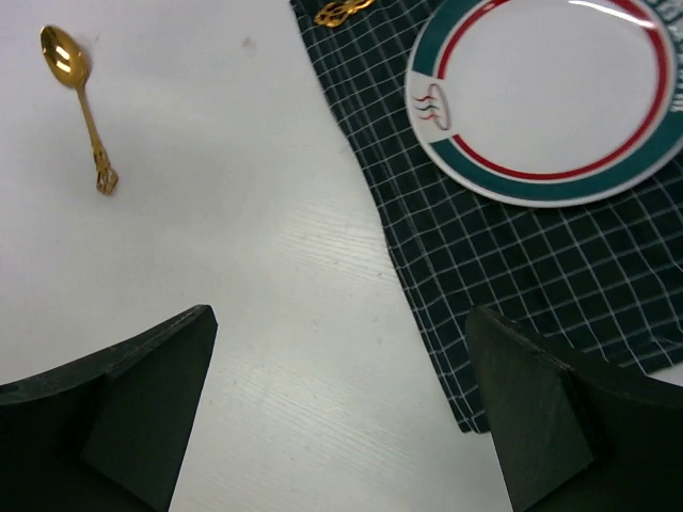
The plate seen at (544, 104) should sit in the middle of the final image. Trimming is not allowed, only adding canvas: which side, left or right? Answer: right
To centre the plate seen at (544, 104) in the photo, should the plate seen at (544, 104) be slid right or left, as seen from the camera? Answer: left
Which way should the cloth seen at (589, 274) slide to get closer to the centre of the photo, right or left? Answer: left
